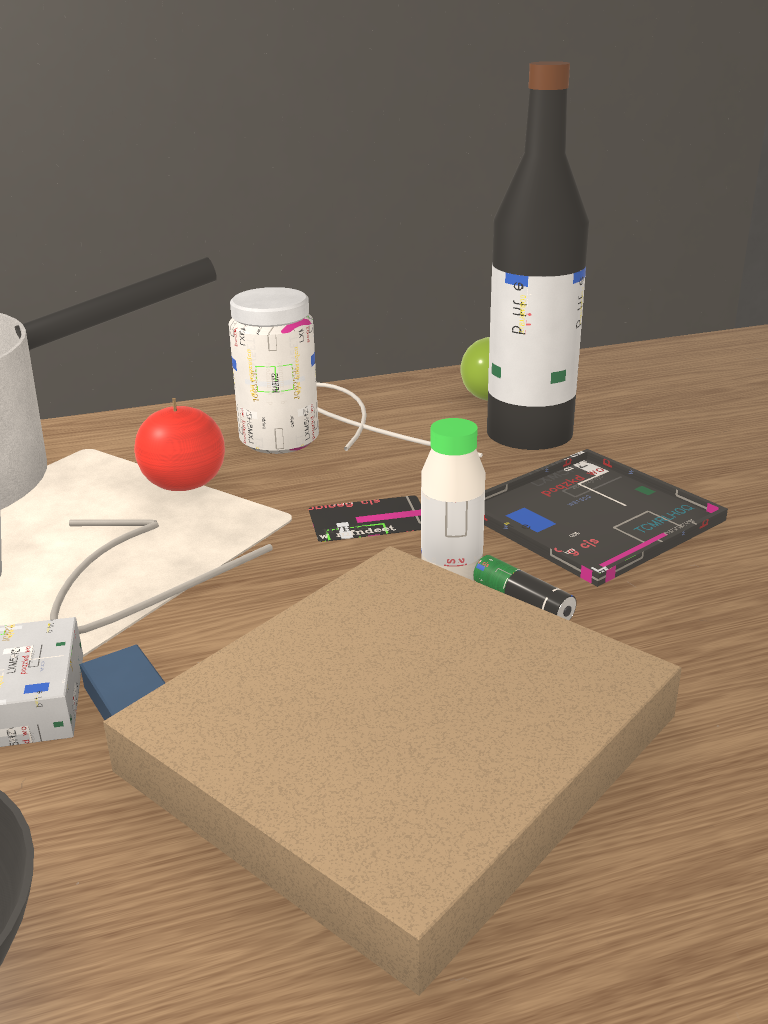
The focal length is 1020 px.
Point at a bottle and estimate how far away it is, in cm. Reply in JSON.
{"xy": [453, 498], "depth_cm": 65.8}
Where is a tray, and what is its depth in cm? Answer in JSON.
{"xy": [596, 515], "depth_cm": 76.6}
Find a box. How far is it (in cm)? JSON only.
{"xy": [396, 751], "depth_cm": 49.6}
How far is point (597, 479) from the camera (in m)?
0.818
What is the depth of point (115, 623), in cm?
65.5
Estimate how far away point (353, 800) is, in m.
0.467
